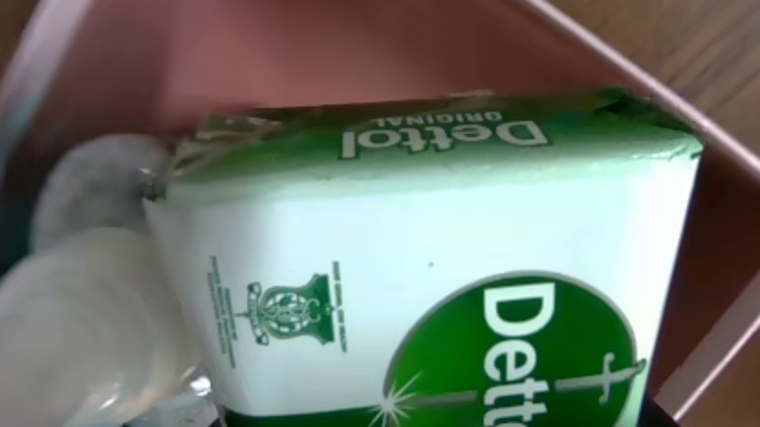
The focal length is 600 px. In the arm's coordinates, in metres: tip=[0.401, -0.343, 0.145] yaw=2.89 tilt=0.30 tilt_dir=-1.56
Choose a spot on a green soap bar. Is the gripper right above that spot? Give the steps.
Green soap bar: pixel (447, 319)
Going straight down, the gripper lands at: (442, 404)
Gap right in the picture ≈ 0.004 m
Gap up in the picture ≈ 0.026 m
Picture right, in the arm's axes = (cos(yaw), sin(yaw)) = (cos(2.89), sin(2.89)) = (-0.969, 0.249)
Picture up, in the arm's axes = (-sin(yaw), cos(yaw)) = (-0.249, -0.969)
Move = gap right · picture right + gap up · picture up = 0.004 · (-0.969, 0.249) + 0.026 · (-0.249, -0.969) = (-0.010, -0.024) m
Target = tip + move = (0.401, -0.343) + (-0.010, -0.024) = (0.391, -0.367) m
Distance to move = √((-0.010)² + (-0.024)²) = 0.026 m
Lined up (within 0.02 m)? 0.026 ≥ 0.02, so no
